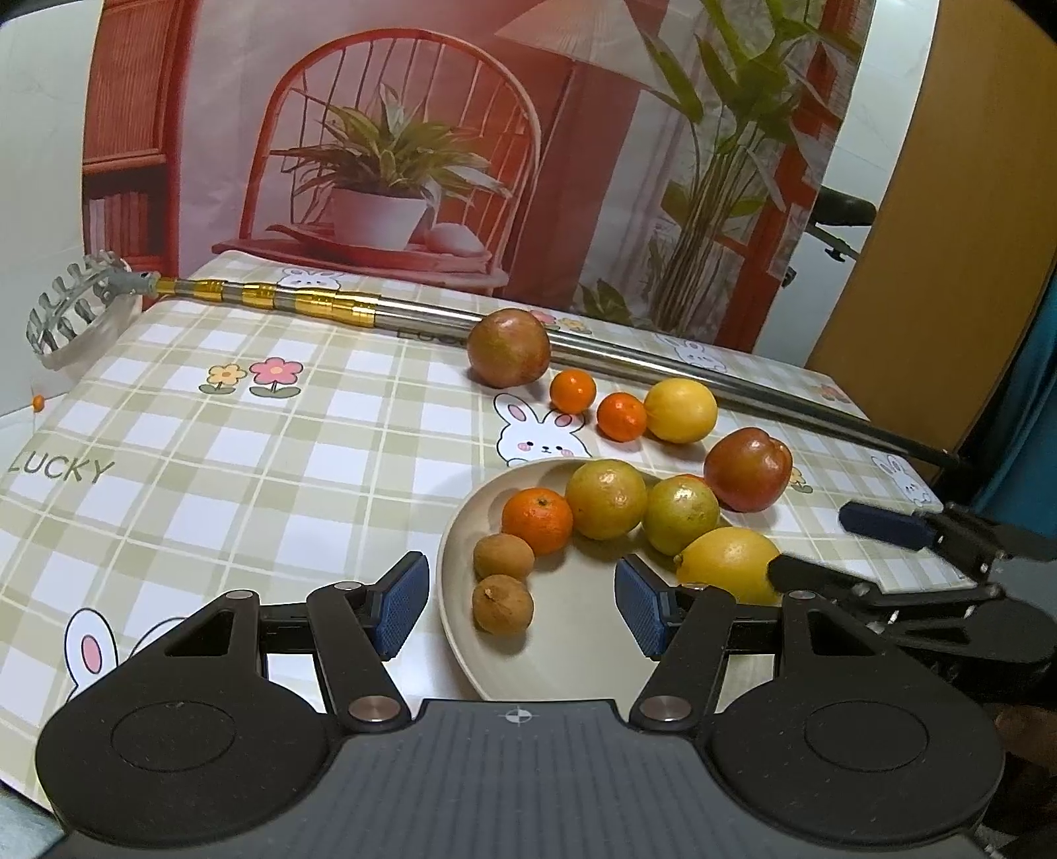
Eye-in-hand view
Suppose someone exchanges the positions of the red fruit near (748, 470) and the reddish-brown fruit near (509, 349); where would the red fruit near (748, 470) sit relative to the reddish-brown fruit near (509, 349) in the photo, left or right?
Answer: left
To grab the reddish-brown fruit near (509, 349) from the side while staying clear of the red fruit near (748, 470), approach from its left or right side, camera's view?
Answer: left
